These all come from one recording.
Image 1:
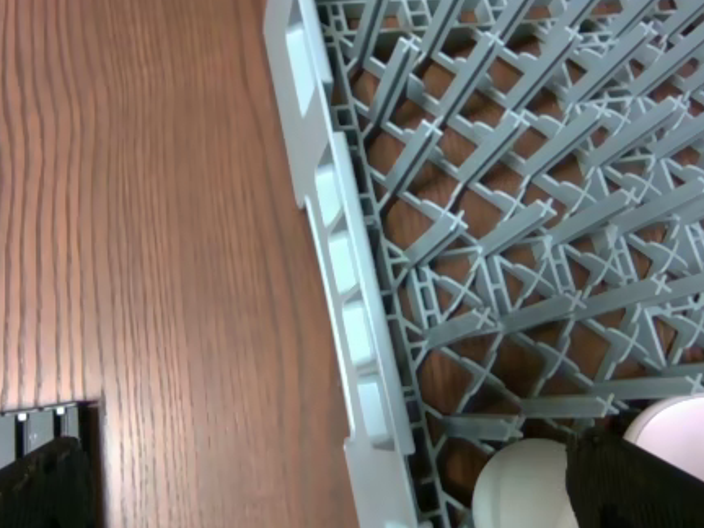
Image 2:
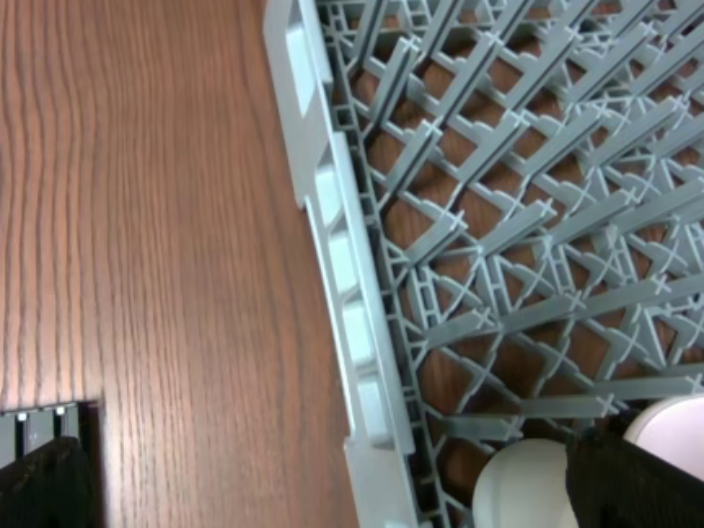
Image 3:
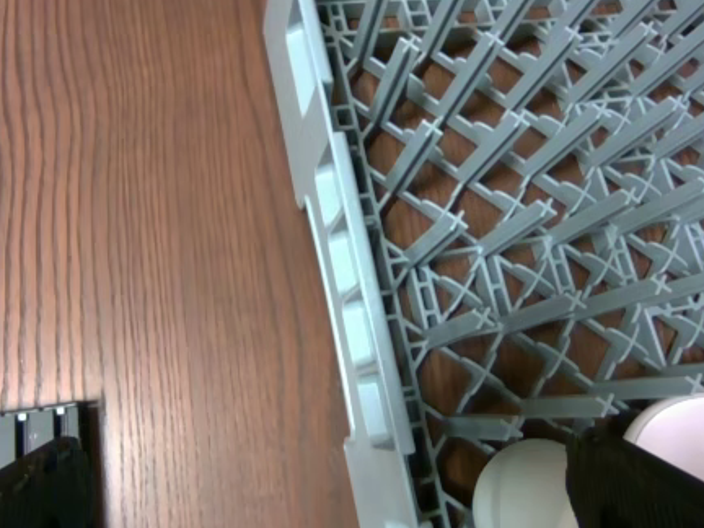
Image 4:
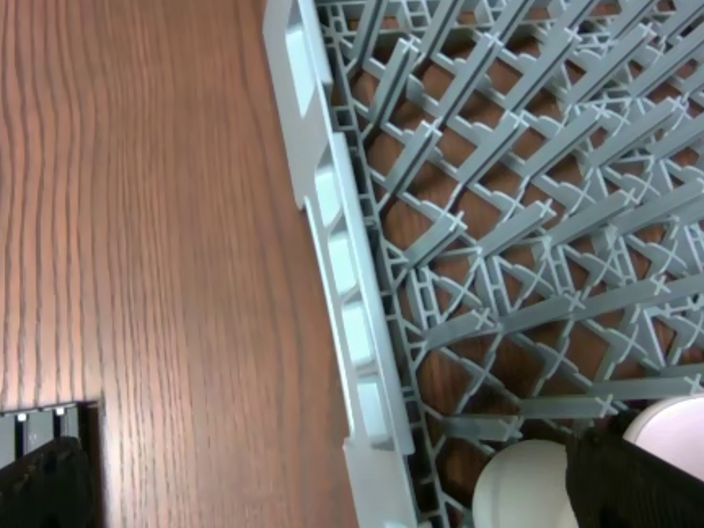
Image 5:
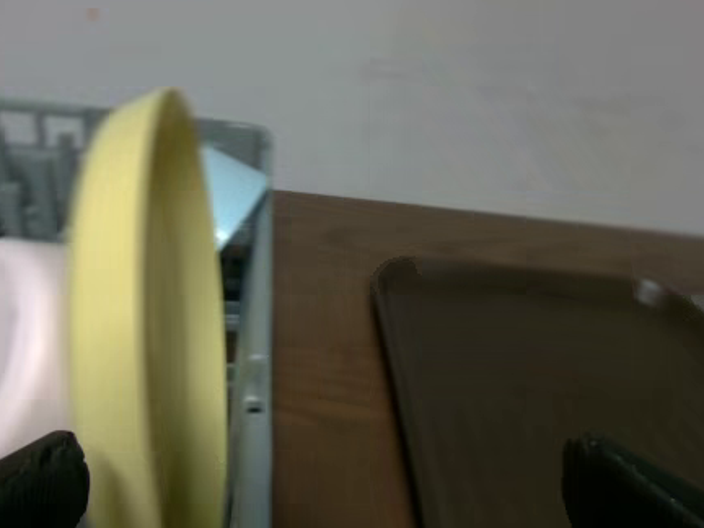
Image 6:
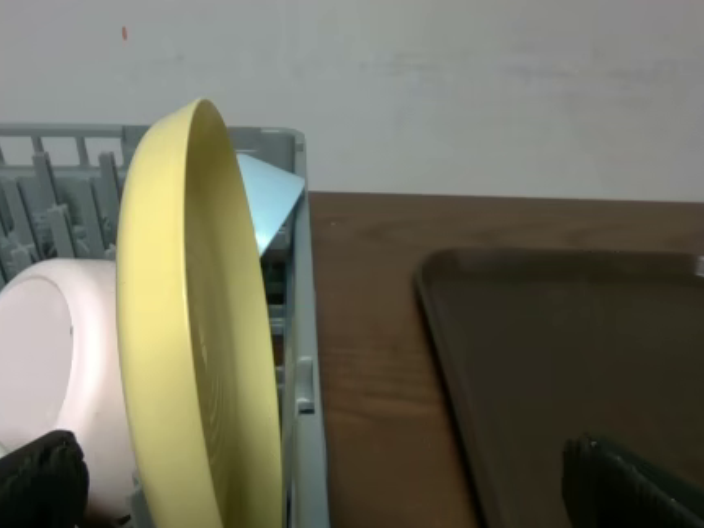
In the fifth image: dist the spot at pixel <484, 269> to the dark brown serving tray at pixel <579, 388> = 153 mm
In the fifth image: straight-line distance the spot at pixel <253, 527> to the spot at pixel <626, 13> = 591 mm
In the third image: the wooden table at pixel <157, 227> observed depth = 344 mm
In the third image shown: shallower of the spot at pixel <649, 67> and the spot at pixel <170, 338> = The spot at pixel <170, 338>
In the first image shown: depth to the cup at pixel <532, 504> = 231 mm
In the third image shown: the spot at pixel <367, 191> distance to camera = 352 mm
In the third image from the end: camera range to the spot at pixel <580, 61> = 422 mm
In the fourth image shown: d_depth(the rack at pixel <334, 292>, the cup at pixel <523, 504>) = 49 mm
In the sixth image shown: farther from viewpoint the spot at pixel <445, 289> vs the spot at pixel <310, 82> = The spot at pixel <310, 82>
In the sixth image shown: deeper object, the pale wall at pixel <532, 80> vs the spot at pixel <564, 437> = The pale wall at pixel <532, 80>
